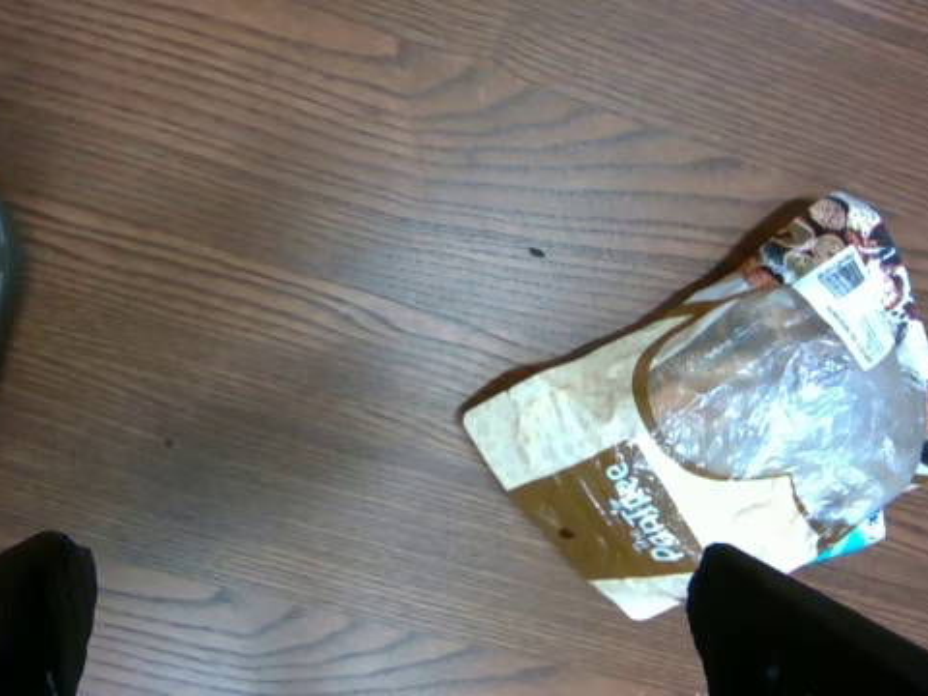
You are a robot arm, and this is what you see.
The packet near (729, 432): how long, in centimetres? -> 20.4 centimetres end to end.
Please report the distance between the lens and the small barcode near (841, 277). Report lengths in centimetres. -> Roughly 28.5 centimetres from the viewpoint.
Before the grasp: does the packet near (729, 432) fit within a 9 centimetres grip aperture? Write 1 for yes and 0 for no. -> 0
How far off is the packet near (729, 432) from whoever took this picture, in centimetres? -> About 28.0 centimetres from the camera.
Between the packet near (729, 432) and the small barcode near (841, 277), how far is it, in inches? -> roughly 3.5 inches
